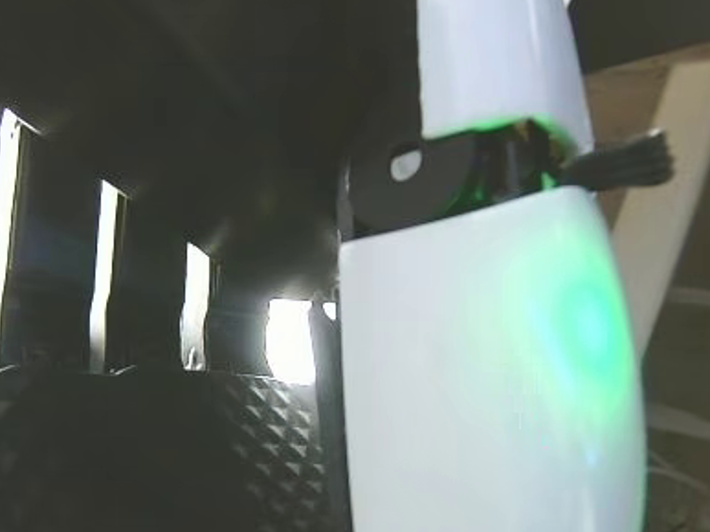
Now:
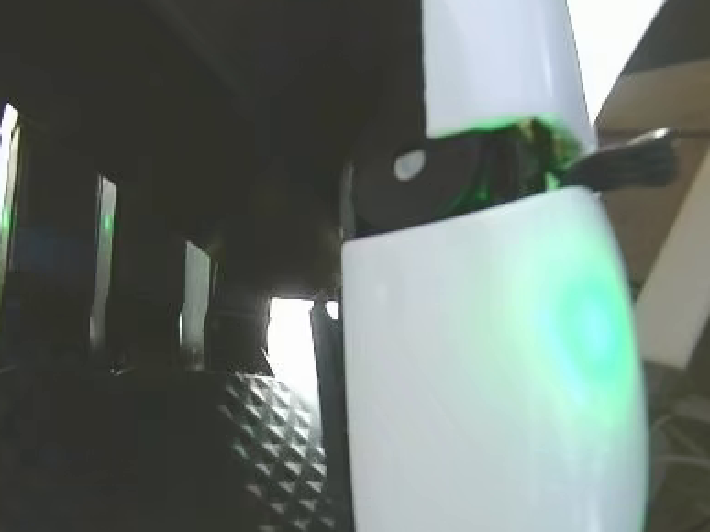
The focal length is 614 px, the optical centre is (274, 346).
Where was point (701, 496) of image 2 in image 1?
[665, 505]
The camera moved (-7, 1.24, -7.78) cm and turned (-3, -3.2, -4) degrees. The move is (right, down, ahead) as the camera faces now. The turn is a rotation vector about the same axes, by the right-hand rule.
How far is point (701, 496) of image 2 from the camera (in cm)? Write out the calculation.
Match in image 1: (665, 505)
Lens distortion: too large to triangulate
Depth ~ 194.0 cm
